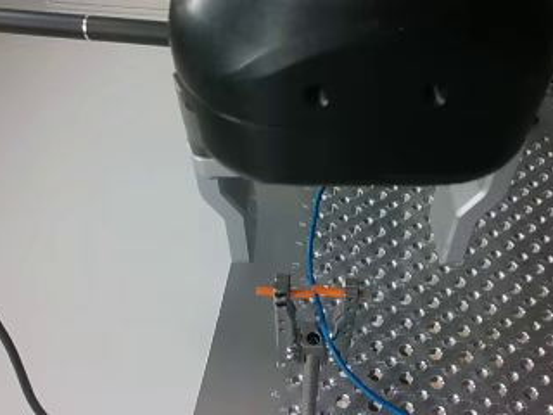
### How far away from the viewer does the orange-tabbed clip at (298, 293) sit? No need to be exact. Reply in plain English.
The distance between the lens and the orange-tabbed clip at (298, 293) is 20 cm.

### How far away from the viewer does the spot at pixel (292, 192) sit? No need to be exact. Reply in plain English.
The distance between the lens and the spot at pixel (292, 192) is 45 cm.

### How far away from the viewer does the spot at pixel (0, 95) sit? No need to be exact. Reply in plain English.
The distance between the lens and the spot at pixel (0, 95) is 58 cm.

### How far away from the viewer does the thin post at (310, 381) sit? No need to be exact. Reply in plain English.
The distance between the lens and the thin post at (310, 381) is 25 cm.

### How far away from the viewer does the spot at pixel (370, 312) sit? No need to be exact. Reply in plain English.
The distance between the lens and the spot at pixel (370, 312) is 37 cm.

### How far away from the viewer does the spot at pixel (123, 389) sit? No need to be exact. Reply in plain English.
The distance between the lens and the spot at pixel (123, 389) is 36 cm.

